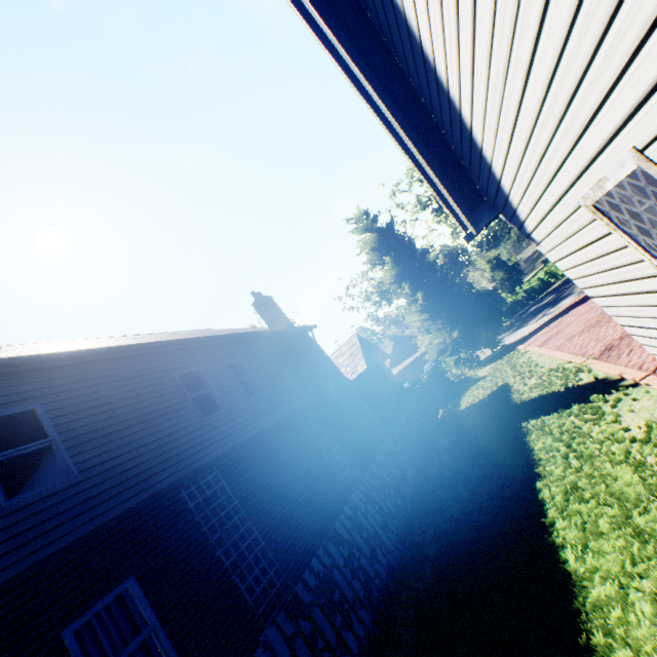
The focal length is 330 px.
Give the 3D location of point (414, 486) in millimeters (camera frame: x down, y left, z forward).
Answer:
(3648, -1985, 7605)

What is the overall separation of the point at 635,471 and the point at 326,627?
372 cm

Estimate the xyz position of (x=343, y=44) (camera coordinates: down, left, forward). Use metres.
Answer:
(-2.81, -0.15, 3.25)

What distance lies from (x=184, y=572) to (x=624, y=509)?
662 cm

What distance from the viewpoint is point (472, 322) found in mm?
22344

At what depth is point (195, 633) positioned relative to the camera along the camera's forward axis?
5410mm

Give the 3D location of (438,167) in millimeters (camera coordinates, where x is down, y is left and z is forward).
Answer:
(-2080, -1429, 4254)

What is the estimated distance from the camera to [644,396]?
474 centimetres

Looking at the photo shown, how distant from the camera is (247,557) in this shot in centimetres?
689

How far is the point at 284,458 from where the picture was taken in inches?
382

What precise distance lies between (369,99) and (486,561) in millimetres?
5424

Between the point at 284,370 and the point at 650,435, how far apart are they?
429 inches

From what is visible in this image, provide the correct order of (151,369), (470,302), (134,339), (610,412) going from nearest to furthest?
(610,412) → (151,369) → (134,339) → (470,302)

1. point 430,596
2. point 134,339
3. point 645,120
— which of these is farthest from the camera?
point 134,339

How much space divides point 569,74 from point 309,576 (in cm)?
526

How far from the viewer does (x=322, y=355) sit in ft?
54.9

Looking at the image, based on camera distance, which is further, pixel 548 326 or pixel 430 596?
pixel 548 326

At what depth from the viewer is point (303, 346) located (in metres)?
14.4

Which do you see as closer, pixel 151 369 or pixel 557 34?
pixel 557 34

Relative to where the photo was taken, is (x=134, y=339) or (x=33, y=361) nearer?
(x=33, y=361)

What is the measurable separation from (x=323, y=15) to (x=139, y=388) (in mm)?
7829

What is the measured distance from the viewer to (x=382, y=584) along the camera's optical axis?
4.83 m

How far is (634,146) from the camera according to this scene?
187 centimetres
